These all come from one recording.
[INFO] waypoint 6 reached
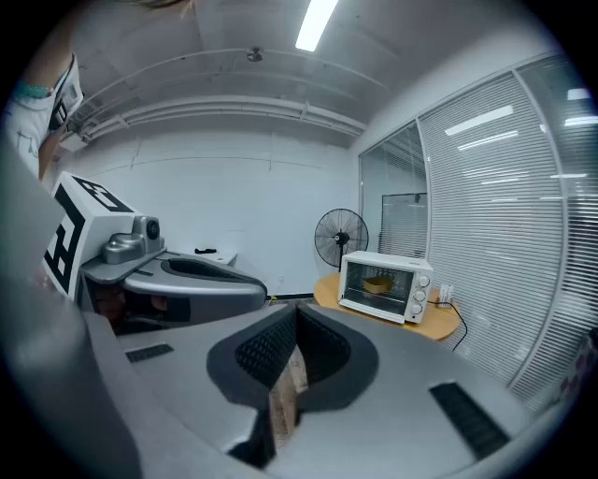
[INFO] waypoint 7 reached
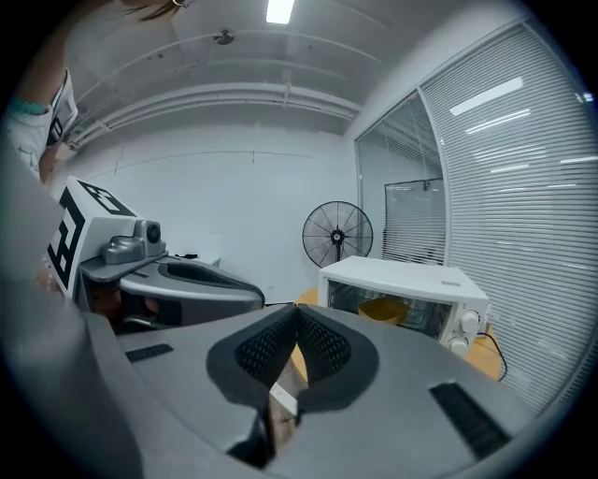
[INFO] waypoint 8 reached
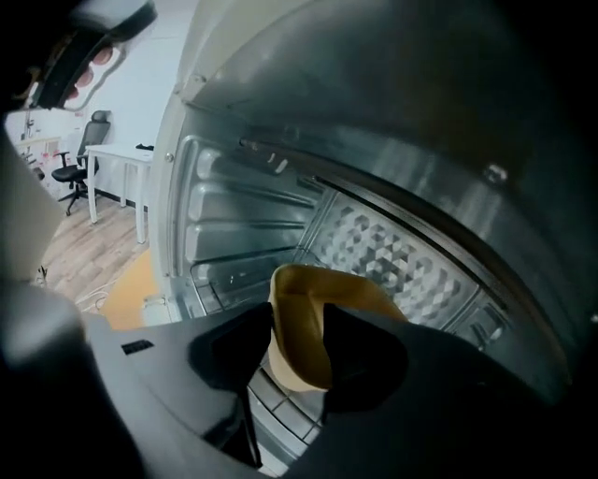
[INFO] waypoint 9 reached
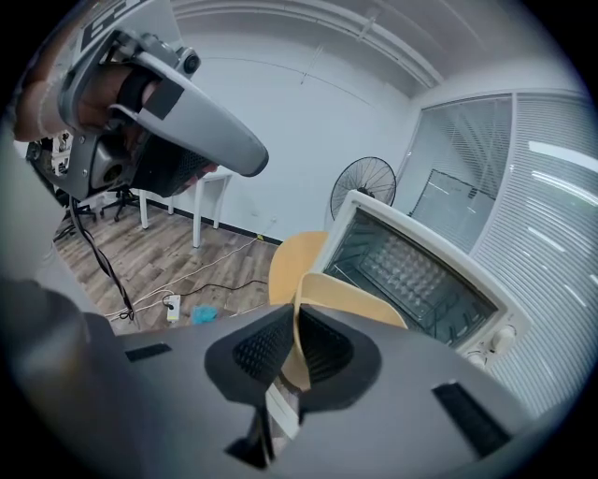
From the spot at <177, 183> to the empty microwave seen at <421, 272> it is 0.56 m.
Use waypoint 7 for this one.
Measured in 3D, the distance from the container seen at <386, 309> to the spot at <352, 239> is 1.20 m.
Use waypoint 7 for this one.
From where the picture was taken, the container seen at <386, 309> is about 0.45 m away.
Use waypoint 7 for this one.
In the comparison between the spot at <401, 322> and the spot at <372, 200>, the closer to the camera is the spot at <401, 322>.
